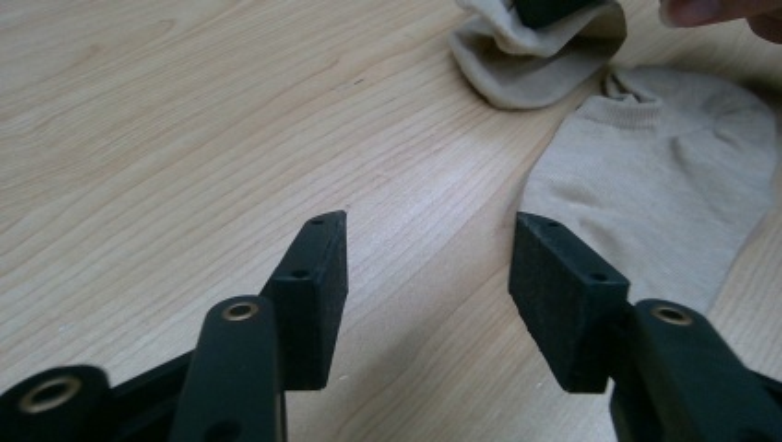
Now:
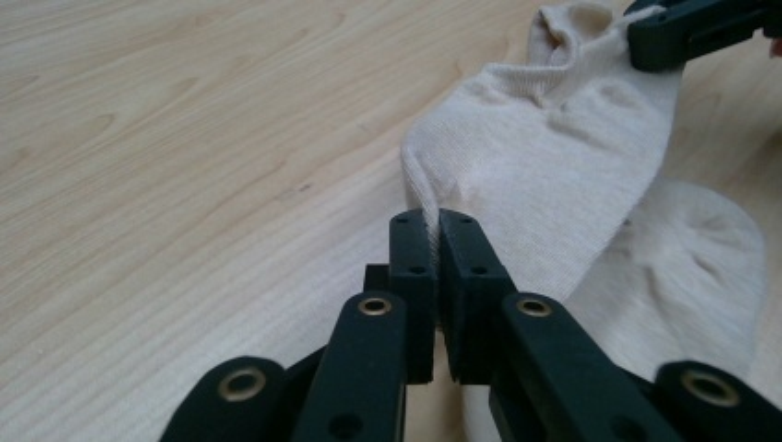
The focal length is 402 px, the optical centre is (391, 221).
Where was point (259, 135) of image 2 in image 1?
[312, 39]
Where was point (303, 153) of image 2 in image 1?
[354, 54]
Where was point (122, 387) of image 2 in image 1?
[210, 227]
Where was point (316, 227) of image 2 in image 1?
[372, 112]
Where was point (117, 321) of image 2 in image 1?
[198, 178]
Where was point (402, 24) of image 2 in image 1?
out of view
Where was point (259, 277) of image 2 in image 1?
[323, 148]
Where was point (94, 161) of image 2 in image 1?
[162, 56]
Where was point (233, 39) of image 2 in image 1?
out of view
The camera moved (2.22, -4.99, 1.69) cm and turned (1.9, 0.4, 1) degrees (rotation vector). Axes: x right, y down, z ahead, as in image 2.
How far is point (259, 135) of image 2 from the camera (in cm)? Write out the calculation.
In image 1: (312, 39)
Lens distortion: small
With the camera's turn undone = (312, 39) rotated by (-1.9, -0.4, -1) degrees = (307, 56)
Shift in y = 56 - 135 = -79 px
Pixels from centre = 56 - 221 = -165 px
Depth = (focal length · move down - pixels from centre · move ahead) / shift = (402 · (-4.99) - (-165) · 1.69) / (-79) = (-2005.98 - (-278.85)) / (-79) = -1727.13 / (-79) = 21.9 cm
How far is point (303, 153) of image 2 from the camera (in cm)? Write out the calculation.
In image 1: (354, 54)
Lens distortion: small
With the camera's turn undone = (354, 54) rotated by (-1.9, -0.4, -1) degrees = (349, 70)
Shift in y = 70 - 153 = -83 px
Pixels from centre = 70 - 221 = -151 px
Depth = (focal length · move down - pixels from centre · move ahead) / shift = (402 · (-4.99) - (-151) · 1.69) / (-83) = (-2005.98 - (-255.19)) / (-83) = -1750.79 / (-83) = 21.1 cm
